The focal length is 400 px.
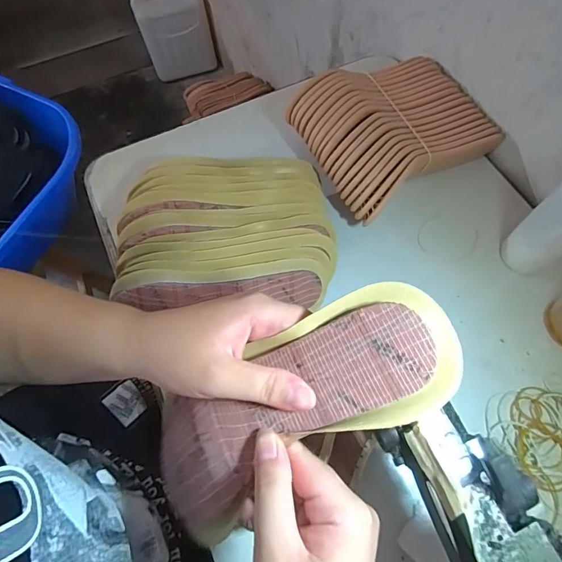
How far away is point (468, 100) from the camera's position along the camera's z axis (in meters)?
0.525

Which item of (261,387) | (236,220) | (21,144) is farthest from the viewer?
(21,144)

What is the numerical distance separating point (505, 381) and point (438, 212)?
0.722 feet

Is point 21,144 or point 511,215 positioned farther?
point 21,144

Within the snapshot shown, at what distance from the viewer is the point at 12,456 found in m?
0.249

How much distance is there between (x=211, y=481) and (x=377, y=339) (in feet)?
0.454

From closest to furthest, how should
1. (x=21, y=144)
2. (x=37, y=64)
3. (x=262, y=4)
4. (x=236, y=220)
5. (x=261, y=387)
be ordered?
1. (x=261, y=387)
2. (x=236, y=220)
3. (x=21, y=144)
4. (x=262, y=4)
5. (x=37, y=64)

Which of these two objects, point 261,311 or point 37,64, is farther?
point 37,64

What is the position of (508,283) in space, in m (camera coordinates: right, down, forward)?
(0.275, 0.003, 0.475)

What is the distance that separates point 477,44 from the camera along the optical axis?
0.487 m

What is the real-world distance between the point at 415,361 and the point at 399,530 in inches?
10.38

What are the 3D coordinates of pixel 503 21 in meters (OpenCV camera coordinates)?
(0.256, -0.299, 0.437)

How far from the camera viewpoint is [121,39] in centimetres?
161.5

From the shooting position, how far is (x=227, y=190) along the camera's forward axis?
47.0 cm

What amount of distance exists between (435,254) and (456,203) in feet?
0.267

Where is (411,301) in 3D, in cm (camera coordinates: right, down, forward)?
(7.3, 1.1, 22.4)

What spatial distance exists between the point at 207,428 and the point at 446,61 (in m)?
0.574

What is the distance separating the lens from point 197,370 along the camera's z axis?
23.5 centimetres

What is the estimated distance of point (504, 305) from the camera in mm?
467

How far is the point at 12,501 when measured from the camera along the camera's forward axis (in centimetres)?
23.3

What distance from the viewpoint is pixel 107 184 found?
1.877 feet

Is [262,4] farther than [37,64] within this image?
No
